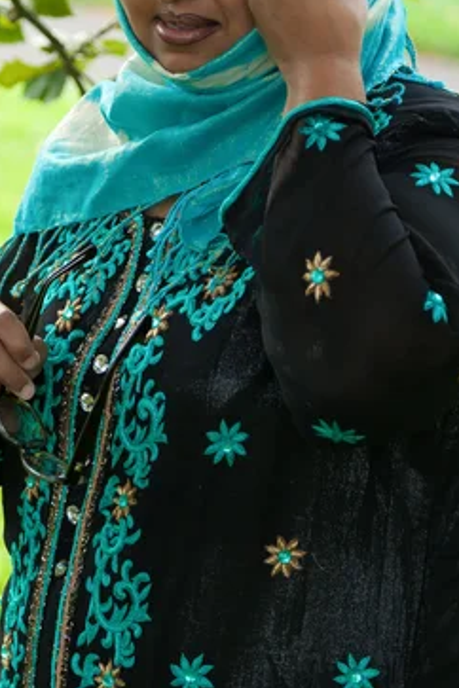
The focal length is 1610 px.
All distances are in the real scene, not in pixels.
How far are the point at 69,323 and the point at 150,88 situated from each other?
321mm

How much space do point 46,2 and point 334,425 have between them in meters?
1.55

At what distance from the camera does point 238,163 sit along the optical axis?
199cm

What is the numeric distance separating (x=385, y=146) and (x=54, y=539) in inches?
26.2

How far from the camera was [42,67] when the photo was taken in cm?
309

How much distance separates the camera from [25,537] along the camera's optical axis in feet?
7.02

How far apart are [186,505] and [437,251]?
17.8 inches

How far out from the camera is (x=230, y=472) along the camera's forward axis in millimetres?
1887

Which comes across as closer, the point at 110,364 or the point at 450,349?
the point at 450,349

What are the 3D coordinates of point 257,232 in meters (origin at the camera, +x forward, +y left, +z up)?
(1.84, -0.03, 0.13)

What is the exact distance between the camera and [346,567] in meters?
1.89

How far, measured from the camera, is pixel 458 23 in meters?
13.5

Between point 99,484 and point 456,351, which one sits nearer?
point 456,351

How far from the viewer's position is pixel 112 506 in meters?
1.99

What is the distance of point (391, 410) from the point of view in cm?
171

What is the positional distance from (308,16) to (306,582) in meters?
0.65

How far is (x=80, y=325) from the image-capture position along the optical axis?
6.79 ft

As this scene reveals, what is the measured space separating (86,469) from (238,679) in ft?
1.08

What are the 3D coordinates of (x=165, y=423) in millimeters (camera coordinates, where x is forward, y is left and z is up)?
(1921, 76, -95)

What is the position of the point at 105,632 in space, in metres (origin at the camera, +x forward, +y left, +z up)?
(1.99, 0.15, -0.36)

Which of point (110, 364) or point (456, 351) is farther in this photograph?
point (110, 364)
